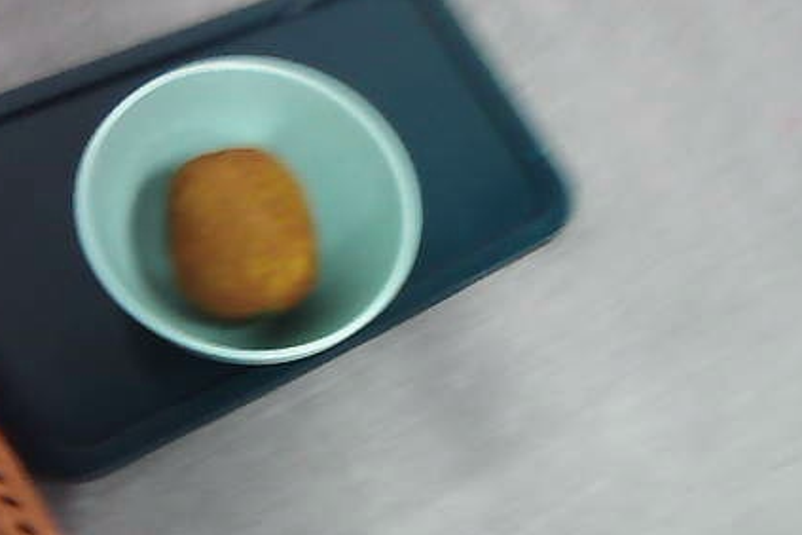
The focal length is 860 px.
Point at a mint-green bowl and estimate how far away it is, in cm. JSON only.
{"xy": [275, 105], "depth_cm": 35.5}
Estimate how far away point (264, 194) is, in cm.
34.1
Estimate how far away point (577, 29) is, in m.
0.454
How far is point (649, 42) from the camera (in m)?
0.462
